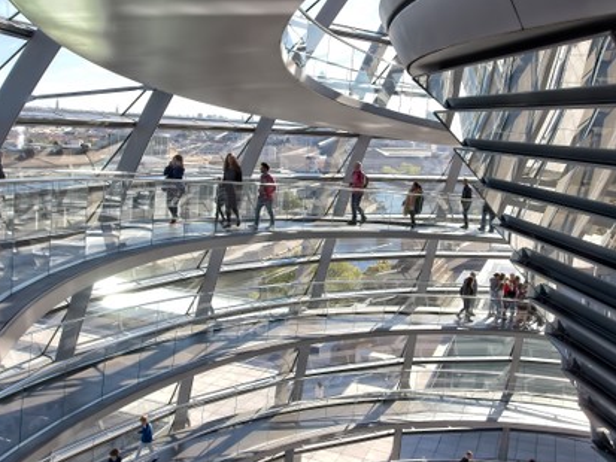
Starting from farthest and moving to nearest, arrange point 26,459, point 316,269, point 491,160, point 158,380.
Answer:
point 316,269
point 158,380
point 26,459
point 491,160

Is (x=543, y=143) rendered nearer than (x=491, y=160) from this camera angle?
Yes

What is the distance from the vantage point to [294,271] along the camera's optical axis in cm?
2228

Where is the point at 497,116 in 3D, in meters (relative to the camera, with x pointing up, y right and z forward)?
(0.86, 1.43, 5.64)

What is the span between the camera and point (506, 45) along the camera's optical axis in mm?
4642

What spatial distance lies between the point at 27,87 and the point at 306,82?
16.9 feet

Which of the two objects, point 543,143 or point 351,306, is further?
point 351,306

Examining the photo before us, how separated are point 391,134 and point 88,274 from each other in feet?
33.1

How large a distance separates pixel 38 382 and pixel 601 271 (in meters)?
10.1

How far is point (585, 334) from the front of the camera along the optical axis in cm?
691

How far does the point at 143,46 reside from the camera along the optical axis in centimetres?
933

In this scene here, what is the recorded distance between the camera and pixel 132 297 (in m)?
19.3

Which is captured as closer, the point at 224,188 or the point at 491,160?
the point at 491,160

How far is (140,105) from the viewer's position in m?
17.5

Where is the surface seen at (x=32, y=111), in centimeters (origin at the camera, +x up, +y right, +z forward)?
(237, -541, 1532)

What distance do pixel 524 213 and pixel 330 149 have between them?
16369 mm

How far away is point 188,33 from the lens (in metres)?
8.27

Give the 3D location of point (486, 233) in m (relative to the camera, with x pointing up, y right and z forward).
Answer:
(-0.06, 4.76, 19.90)

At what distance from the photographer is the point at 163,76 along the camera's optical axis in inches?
466

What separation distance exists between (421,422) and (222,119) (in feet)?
31.6

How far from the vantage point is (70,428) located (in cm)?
1228

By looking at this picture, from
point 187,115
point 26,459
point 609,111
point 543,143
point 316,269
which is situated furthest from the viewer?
point 316,269

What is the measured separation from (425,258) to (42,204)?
15414 mm
